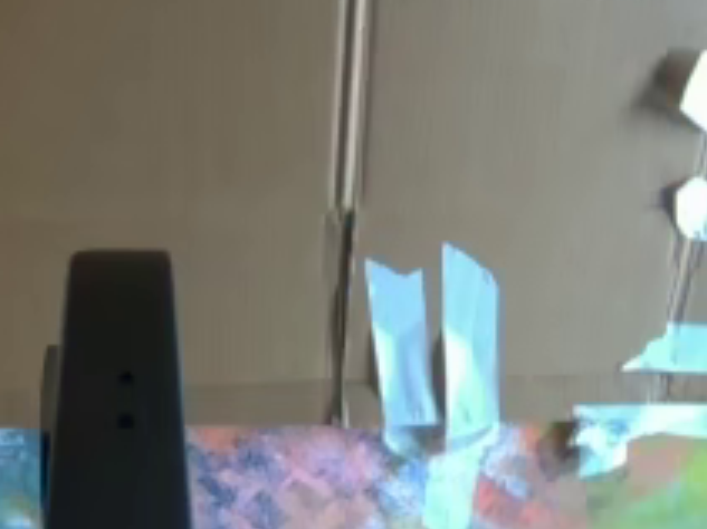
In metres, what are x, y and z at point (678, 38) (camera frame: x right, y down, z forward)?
(0.253, -0.178, 0.971)

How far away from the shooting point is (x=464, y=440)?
1104 millimetres

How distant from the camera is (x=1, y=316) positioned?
0.968 m

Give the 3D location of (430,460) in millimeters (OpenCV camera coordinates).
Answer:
(73, 197, 1109)

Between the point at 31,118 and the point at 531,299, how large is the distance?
47.6 centimetres

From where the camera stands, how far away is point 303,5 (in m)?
0.909

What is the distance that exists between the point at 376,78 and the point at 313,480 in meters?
0.406

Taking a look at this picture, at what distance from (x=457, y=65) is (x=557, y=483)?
44.4 centimetres

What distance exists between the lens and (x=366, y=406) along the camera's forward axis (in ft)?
3.491

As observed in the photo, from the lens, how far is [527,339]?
3.477 ft

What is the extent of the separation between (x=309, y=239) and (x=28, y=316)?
0.871ft

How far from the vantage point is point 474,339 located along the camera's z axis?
1051 millimetres

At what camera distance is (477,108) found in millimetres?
967

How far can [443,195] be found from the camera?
992 millimetres

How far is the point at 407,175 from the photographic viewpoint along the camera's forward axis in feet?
3.213

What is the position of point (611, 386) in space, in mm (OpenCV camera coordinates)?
(238, 119, 1095)
